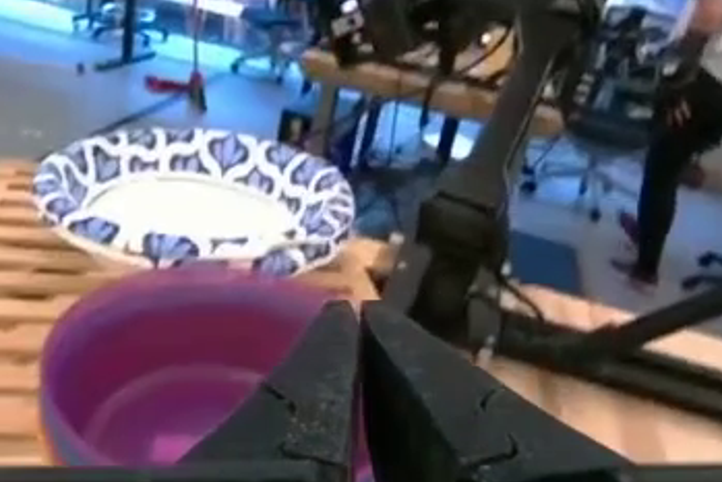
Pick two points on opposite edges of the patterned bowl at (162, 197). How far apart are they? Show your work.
Physical size ≈ 18.5 cm
Edges: (33, 187), (353, 210)
Size in the image = sqrt((353 - 33)^2 + (210 - 187)^2) = 321 px
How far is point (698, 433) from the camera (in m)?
0.649
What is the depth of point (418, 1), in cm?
40.6
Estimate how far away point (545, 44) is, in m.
0.699
